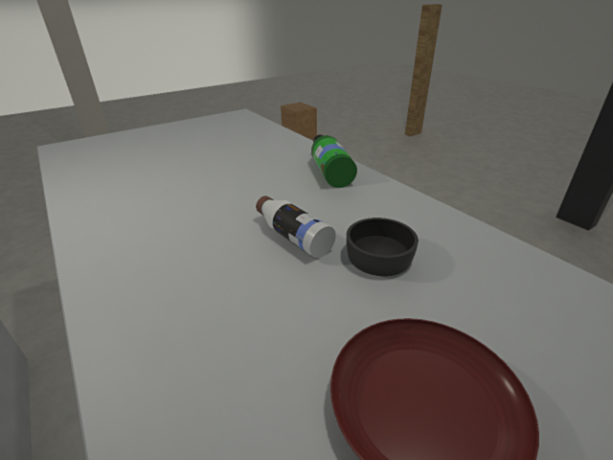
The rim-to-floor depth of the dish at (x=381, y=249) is 2.7cm.
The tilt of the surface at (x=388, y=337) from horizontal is 35 deg.
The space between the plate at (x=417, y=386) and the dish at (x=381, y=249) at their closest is 8.9cm.
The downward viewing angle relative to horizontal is 33 deg.
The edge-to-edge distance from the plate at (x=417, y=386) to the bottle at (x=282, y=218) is 14.4cm.
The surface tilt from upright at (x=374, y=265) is 7 deg.
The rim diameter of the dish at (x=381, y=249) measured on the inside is 8.6cm.
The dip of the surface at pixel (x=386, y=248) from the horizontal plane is 0 deg.
